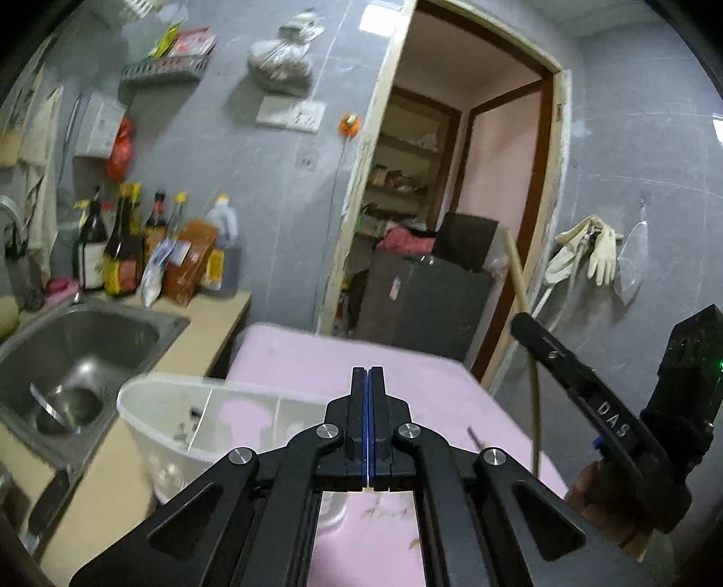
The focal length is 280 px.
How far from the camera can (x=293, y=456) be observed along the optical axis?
0.068 metres

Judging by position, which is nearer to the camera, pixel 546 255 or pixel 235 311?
pixel 235 311

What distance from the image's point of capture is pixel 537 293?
91.7 cm

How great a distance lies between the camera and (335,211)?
71.2 centimetres

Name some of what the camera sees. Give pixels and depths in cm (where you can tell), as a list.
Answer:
- steel sink [86,342]
- white divided utensil holder [212,420]
- dark cabinet [433,297]: 126.3 cm

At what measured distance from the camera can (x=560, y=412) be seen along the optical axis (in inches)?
30.19

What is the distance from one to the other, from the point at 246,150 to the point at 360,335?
127.7cm

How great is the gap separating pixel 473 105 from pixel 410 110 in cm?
50.7

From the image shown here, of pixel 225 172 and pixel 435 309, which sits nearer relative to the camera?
pixel 225 172

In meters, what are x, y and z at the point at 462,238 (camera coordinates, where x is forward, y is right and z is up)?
(1.469, 0.564, 0.375)

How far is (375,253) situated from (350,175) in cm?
93.2

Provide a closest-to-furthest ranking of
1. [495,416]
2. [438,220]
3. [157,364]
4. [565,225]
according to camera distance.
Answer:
[157,364] < [495,416] < [565,225] < [438,220]

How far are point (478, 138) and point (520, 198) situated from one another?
2.486ft

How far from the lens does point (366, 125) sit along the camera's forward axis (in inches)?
25.36

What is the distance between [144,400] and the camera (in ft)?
0.501

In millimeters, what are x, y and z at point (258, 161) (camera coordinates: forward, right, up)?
(617, -272, 374)

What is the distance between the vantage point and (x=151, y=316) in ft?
1.490

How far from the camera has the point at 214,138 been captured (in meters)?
0.565
